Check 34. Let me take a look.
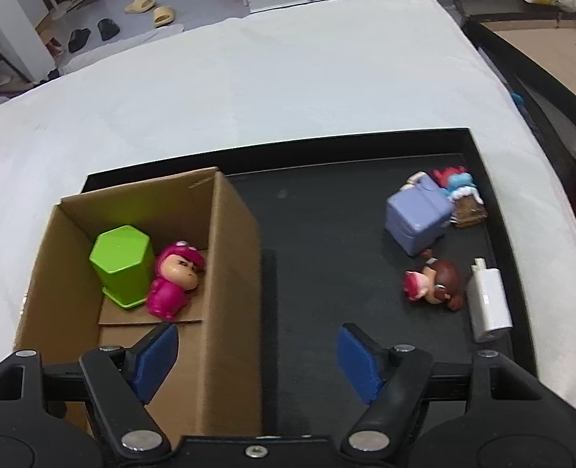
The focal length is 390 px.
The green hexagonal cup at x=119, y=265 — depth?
0.274 metres.
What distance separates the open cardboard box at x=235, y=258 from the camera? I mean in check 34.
Maybe 0.246 metres.
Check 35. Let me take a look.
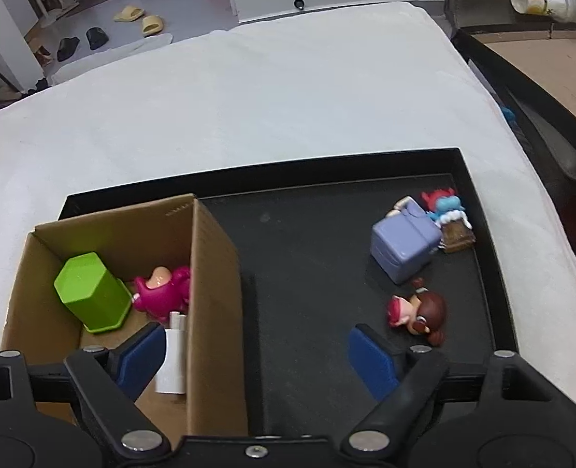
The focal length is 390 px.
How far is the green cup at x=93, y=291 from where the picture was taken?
0.261 metres or so.
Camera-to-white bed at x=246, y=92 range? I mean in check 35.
Looks like 0.478 metres.
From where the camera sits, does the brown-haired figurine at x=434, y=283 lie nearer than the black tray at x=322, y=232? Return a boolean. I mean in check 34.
true
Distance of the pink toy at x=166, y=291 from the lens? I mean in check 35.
Maybe 0.280 metres.
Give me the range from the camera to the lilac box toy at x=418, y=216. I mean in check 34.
Roughly 0.278 metres.
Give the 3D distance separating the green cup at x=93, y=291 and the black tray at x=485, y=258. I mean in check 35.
I get 0.304 metres.
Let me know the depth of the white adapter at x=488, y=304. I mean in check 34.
That's 0.242 metres.
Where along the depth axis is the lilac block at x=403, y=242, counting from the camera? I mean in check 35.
0.271 metres, roughly.
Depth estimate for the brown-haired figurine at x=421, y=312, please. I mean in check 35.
That's 0.256 metres.
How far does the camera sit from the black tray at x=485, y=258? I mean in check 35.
I'd estimate 0.282 metres.
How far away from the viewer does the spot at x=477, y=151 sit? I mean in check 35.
About 0.358 metres from the camera.
